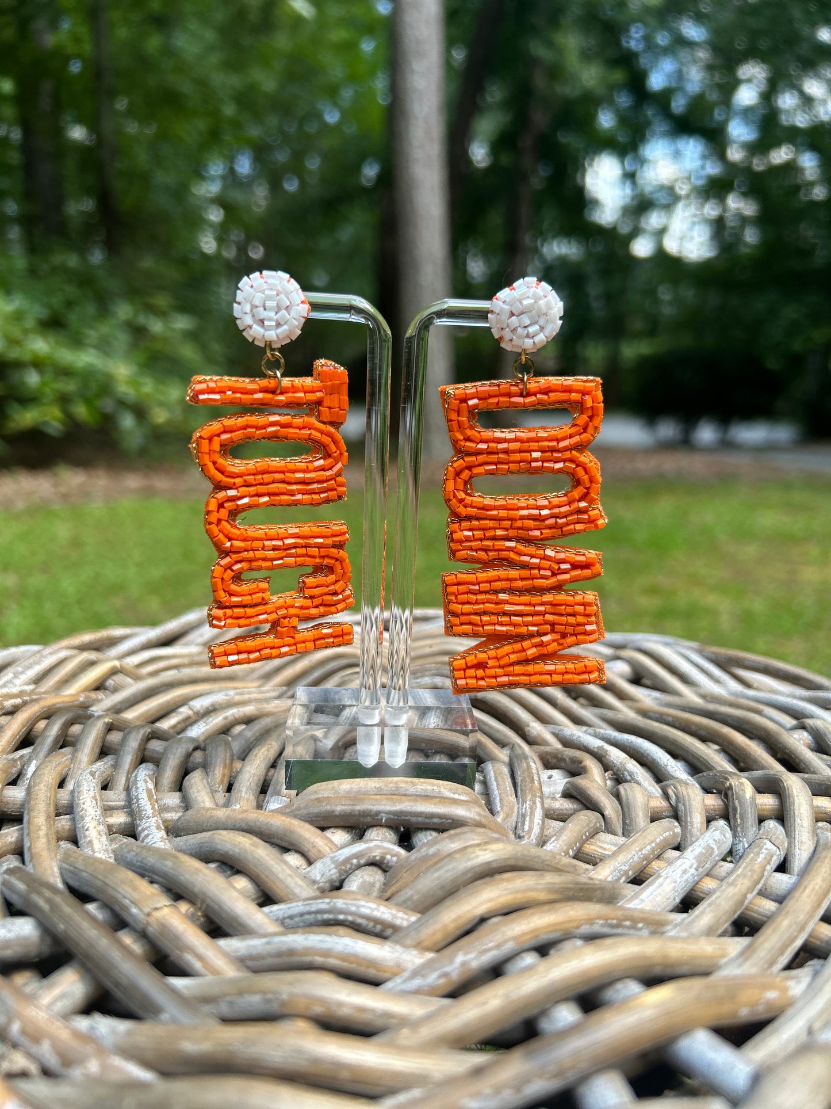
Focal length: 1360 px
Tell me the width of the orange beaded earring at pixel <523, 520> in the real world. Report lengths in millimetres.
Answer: 33
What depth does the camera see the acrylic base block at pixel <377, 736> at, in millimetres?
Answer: 280
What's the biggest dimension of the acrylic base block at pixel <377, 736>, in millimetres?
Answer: 38
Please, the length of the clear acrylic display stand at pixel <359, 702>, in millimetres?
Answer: 98
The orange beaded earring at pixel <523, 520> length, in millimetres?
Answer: 87
